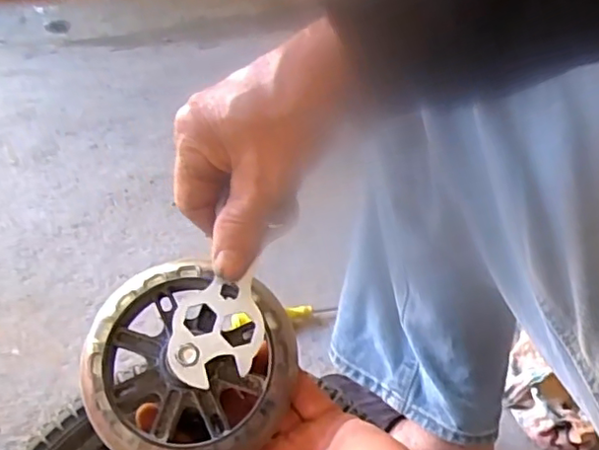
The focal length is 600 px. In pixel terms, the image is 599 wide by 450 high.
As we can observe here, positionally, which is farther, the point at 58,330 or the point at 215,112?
the point at 58,330

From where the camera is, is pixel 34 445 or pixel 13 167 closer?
pixel 34 445

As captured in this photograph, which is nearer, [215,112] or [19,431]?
[215,112]

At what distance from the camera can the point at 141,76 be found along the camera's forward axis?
145.8 cm

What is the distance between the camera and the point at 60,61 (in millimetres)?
1495

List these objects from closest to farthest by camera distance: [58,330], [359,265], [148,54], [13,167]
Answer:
1. [359,265]
2. [58,330]
3. [13,167]
4. [148,54]

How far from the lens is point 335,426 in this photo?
29.7cm

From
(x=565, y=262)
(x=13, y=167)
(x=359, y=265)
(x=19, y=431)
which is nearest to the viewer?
(x=565, y=262)

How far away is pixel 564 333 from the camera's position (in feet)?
1.19

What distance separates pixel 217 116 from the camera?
0.924ft

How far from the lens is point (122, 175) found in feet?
3.50

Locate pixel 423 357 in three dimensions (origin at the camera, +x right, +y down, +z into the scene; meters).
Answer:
(0.108, 0.116, 0.521)

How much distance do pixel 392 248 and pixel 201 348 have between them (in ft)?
0.81

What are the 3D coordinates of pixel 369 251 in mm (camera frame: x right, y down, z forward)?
(64, 24, 545)

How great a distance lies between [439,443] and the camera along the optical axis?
54.3cm

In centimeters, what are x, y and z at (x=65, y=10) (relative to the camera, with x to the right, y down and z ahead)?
(-67.5, -61.8, 171.8)

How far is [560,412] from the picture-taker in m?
0.66

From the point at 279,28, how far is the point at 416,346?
1641 mm

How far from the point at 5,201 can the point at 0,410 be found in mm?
413

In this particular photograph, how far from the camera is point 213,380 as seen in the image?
0.29 metres

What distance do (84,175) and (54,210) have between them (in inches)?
3.92

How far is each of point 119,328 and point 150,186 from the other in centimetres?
78.0

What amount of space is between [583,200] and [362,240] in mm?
220
